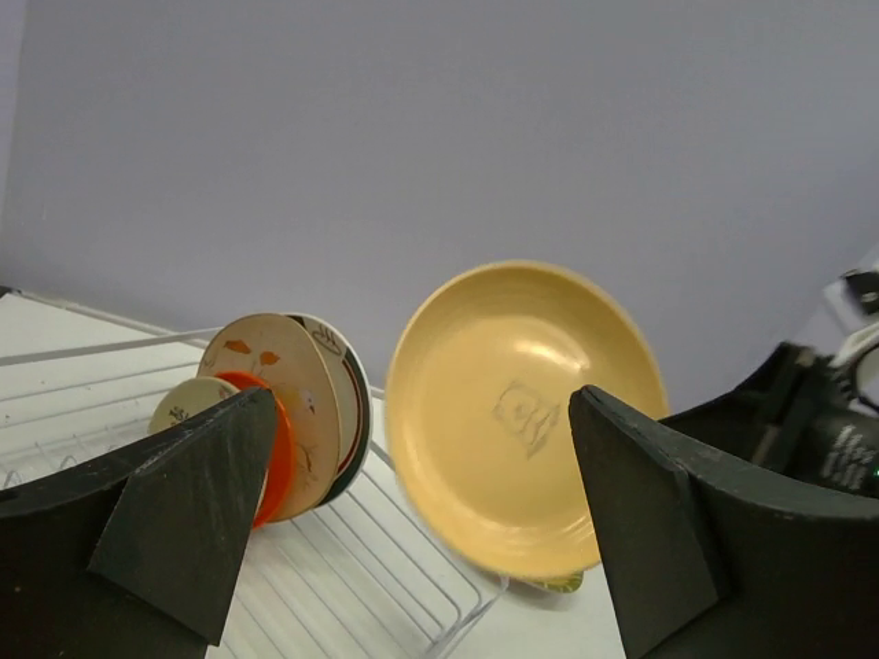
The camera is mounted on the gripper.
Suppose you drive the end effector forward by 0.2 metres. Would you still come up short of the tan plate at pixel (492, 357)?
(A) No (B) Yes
A

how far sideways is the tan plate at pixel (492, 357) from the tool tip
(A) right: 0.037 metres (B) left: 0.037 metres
A

